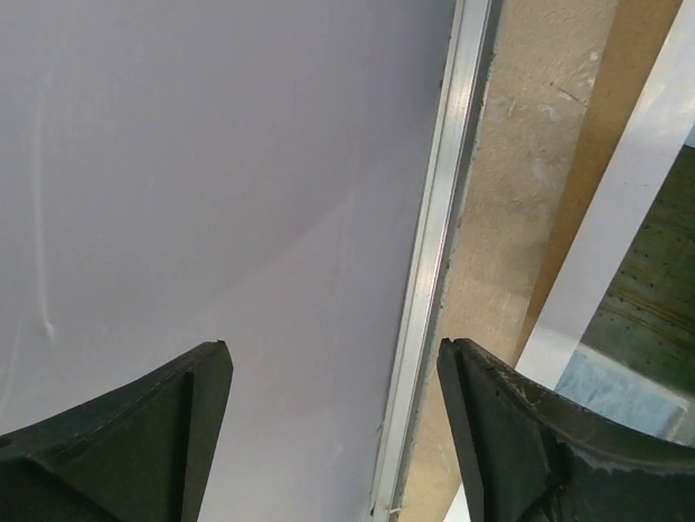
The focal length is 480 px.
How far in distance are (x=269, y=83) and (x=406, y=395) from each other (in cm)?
15.2

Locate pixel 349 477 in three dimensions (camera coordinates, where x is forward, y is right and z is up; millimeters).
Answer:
(283, 1, -129)

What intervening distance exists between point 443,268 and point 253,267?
72 mm

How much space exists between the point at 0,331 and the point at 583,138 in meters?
0.163

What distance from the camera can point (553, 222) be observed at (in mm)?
148

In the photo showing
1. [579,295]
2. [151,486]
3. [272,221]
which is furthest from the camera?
[272,221]

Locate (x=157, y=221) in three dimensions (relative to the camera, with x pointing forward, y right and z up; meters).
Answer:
(0.138, -0.054, 0.011)

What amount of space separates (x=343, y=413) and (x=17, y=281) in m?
0.177

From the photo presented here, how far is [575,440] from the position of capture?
0.228 feet

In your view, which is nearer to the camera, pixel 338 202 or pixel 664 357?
pixel 664 357

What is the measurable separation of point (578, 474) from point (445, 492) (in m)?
0.167

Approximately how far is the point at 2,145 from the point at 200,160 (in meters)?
0.048

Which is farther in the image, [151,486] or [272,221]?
[272,221]

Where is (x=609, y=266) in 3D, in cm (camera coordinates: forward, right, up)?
(14.0, 7.8, -0.1)

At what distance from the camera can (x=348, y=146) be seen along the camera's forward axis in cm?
18.4

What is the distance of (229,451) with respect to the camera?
0.660ft

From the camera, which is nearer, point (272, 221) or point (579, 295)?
point (579, 295)

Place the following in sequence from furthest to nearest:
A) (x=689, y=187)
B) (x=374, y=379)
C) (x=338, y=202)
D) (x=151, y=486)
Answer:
(x=374, y=379)
(x=338, y=202)
(x=689, y=187)
(x=151, y=486)

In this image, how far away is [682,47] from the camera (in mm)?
116

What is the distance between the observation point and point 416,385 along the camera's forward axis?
0.216 metres

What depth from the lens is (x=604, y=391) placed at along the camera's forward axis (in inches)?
5.95

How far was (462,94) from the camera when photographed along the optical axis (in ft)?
0.545

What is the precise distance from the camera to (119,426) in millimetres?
83
